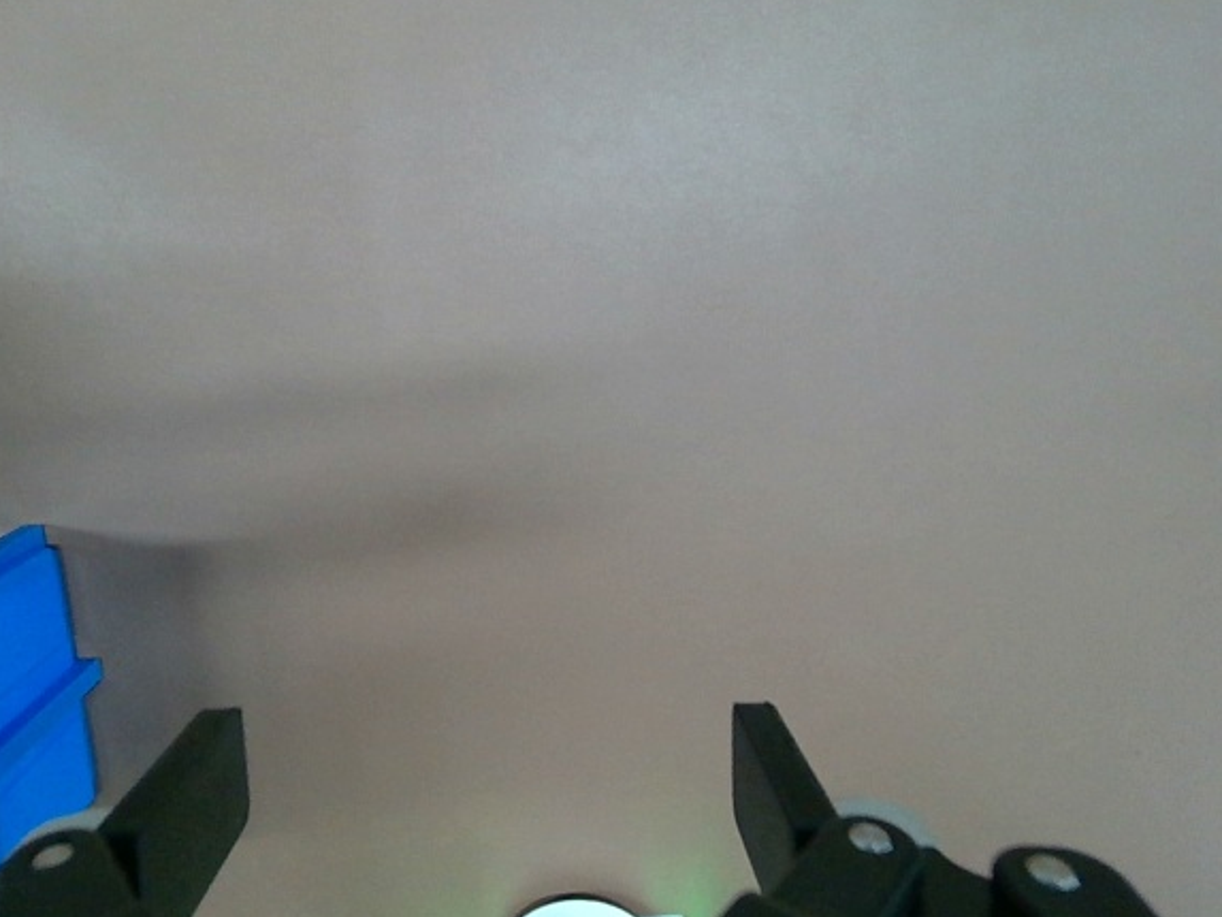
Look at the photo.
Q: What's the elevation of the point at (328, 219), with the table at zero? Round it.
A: ~0 centimetres
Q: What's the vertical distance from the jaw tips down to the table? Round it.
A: ~46 centimetres
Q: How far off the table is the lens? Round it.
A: ~61 centimetres
